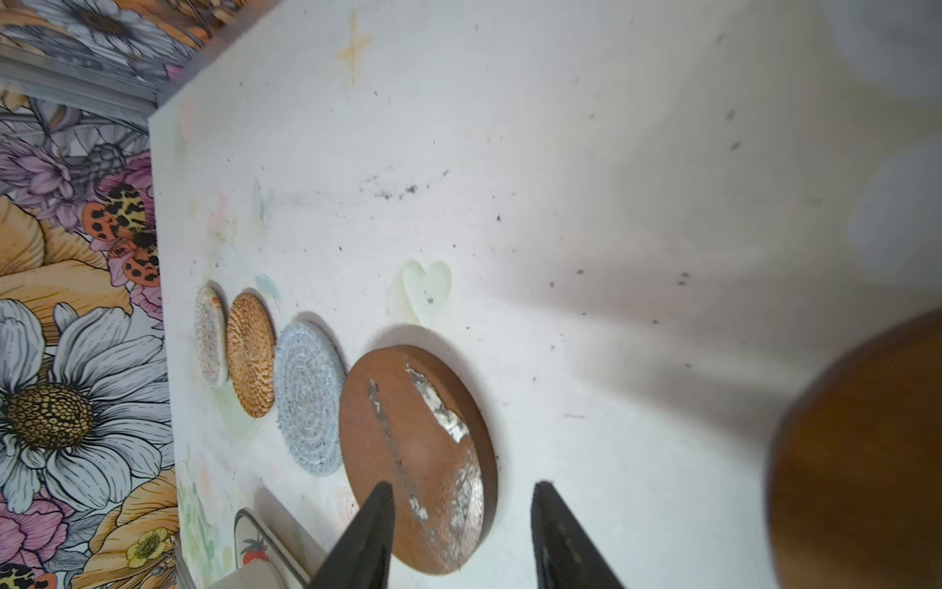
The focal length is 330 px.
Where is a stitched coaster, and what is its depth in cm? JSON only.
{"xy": [250, 336], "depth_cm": 29.9}
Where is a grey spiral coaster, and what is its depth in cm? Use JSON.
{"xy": [309, 369], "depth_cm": 23.3}
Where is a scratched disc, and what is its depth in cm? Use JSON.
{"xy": [413, 430], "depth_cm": 16.3}
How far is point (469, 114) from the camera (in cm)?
14.2
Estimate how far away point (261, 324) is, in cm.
28.1
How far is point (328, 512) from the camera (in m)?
0.247
